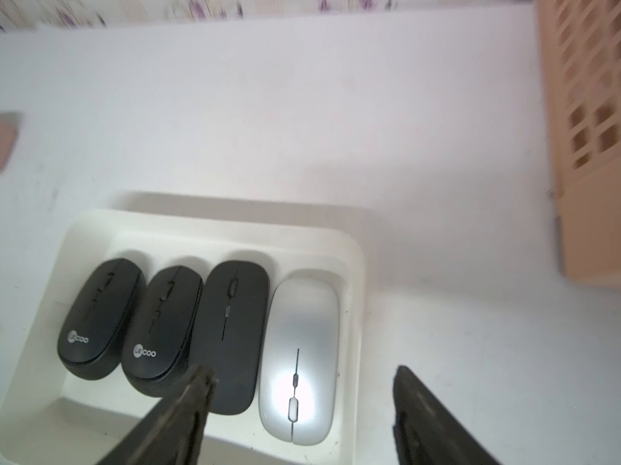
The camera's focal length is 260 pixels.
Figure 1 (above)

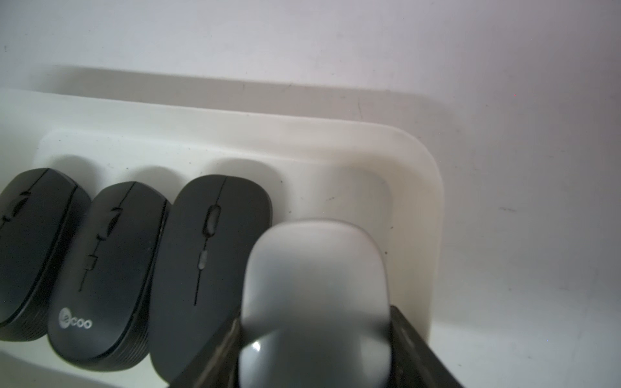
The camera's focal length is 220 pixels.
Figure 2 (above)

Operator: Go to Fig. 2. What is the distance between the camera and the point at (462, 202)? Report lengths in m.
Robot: 0.123 m
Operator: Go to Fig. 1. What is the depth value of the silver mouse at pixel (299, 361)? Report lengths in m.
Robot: 0.197 m
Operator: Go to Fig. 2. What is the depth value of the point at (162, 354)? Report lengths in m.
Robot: 0.109 m
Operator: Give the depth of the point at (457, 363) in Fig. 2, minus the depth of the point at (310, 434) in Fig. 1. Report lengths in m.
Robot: -0.070 m
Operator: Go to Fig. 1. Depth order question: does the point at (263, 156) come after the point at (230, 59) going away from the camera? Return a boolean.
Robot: false
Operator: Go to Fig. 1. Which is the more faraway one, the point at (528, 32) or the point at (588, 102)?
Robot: the point at (528, 32)
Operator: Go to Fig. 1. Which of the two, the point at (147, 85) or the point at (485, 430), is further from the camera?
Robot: the point at (147, 85)
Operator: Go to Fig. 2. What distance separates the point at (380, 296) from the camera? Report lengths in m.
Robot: 0.078 m
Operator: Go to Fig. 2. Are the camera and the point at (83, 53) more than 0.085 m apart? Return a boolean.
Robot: true
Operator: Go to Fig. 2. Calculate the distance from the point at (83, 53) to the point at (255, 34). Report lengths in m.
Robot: 0.133 m
